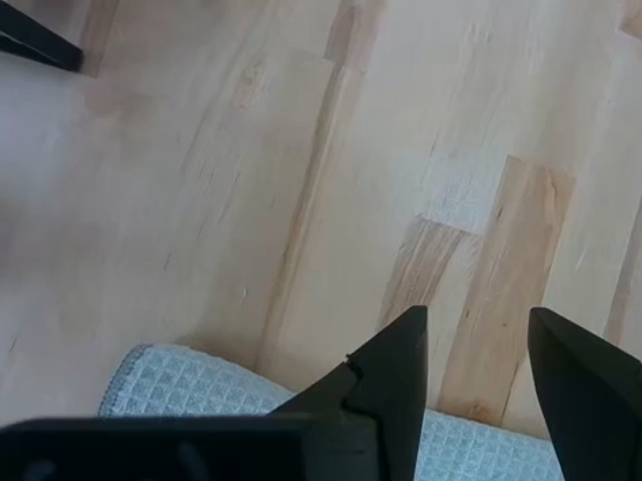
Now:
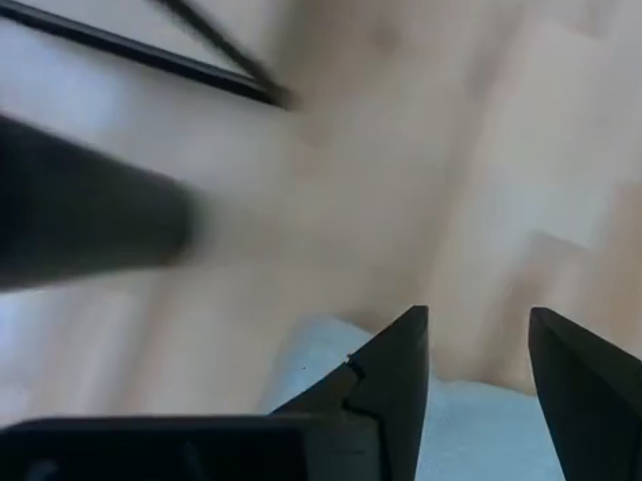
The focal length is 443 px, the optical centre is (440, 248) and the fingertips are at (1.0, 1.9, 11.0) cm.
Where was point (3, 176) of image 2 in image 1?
out of view
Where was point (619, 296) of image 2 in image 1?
[515, 289]
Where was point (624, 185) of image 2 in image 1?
[515, 164]
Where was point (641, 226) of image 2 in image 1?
[534, 210]
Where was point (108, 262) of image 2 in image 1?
out of view
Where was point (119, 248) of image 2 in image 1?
out of view
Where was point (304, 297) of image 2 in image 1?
[124, 319]
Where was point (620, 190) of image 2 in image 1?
[510, 169]
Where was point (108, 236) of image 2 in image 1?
out of view
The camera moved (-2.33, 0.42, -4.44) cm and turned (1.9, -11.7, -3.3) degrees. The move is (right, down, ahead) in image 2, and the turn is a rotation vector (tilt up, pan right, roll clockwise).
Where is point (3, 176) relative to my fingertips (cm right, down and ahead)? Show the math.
Match in image 1: out of view, so can't triangulate
Estimated depth ≈ 14.8 cm
Right of the camera ≈ -14.8 cm
Down from the camera ≈ -2.5 cm
Offset = (right, down, depth) − fingertips = (-14.8, -2.5, 14.8) − (1.0, 1.9, 11.0) = (-15.8, -4.4, 3.8) cm
Between the fingers? no
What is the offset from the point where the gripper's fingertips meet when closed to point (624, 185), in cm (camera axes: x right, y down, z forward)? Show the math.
Match in image 1: (515, 164)
Lens distortion: small
With the camera's turn undone = (515, 164) rotated by (-1.9, 11.7, 3.3) degrees = (617, 182)
Parallax in x = 617 − 624 = -7 px, too small to triangulate
Estimated depth ≈ 28.6 cm
Right of the camera = (x − centre x) × depth / focal length = (624 − 440) × 28.6 / 443 = 11.9 cm
Down from the camera = (y − centre y) × depth / focal length = (185 − 248) × 28.6 / 443 = -4.1 cm
Offset = (right, down, depth) − fingertips = (11.9, -4.1, 28.6) − (1.0, 1.9, 11.0) = (10.9, -6.0, 17.6) cm
Between the fingers? no
